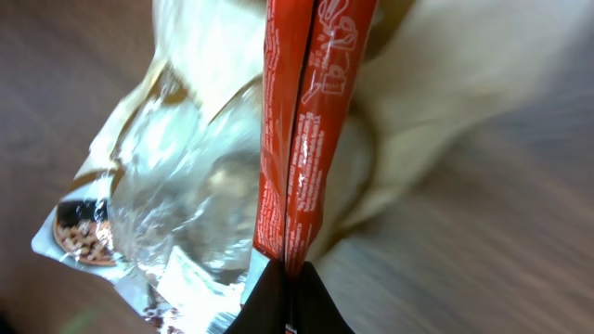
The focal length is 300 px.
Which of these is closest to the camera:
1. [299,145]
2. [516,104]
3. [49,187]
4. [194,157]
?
[299,145]

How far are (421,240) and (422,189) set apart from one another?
21 millimetres

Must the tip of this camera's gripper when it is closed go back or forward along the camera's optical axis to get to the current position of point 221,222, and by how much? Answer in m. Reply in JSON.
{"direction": "forward", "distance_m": 0.018}

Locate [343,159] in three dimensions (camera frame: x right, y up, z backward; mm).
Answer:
(17, 2, -106)

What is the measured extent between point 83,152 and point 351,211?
0.580 feet

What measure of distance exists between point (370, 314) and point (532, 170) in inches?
3.37

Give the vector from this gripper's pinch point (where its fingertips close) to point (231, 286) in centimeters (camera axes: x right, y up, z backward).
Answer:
(-2.4, -1.1, -2.0)

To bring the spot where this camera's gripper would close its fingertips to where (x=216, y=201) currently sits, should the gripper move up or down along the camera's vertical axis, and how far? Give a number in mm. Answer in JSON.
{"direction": "up", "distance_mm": 21}

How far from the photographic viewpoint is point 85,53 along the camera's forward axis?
171 millimetres

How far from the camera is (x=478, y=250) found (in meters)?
0.109

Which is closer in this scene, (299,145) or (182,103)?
(299,145)

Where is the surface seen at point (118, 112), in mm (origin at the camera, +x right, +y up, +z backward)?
(-82, 25, -140)

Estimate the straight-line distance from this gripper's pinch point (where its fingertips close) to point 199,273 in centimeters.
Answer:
4.5

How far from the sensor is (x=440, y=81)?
0.099 m

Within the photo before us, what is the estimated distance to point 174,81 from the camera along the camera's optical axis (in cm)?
12.6

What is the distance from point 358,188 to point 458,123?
40 millimetres

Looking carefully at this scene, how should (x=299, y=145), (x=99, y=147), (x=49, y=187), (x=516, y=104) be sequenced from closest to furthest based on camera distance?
(x=299, y=145) < (x=516, y=104) < (x=99, y=147) < (x=49, y=187)

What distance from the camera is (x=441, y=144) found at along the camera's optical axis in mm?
106

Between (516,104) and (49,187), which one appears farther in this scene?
(49,187)

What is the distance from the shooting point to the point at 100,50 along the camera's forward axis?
6.50 inches

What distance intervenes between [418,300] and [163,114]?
0.132 meters

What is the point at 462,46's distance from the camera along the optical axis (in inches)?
3.76

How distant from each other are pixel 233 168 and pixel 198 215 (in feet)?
0.079

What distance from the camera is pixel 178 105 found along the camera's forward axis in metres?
0.126

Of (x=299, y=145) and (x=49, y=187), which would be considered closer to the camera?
(x=299, y=145)

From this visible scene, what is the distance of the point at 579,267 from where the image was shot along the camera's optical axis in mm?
98

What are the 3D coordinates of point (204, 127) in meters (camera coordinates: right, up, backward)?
(-0.035, 0.015, -0.119)
